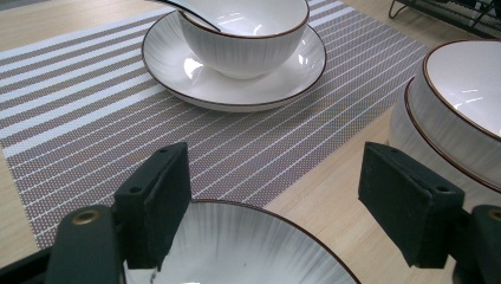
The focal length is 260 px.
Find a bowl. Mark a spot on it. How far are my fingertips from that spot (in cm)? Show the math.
Where the fingertips would meet: at (272, 158), depth ≈ 11.4 cm
Bowl: at (246, 50), depth ≈ 19.7 cm
Ahead = object depth - fingertip depth = 19.7 - 11.4 = 8.3 cm
Right of the fingertips ≈ -1.3 cm
Down from the fingertips ≈ -7.8 cm
Straight-line distance = sqrt(ahead^2 + right^2 + down^2) = sqrt(8.3^2 + (-1.3)^2 + (-7.8)^2) = 11.5 cm
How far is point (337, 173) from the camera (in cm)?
21.0
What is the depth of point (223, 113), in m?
0.242
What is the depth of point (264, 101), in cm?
24.1
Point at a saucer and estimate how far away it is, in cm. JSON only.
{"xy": [203, 88], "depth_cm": 24.9}
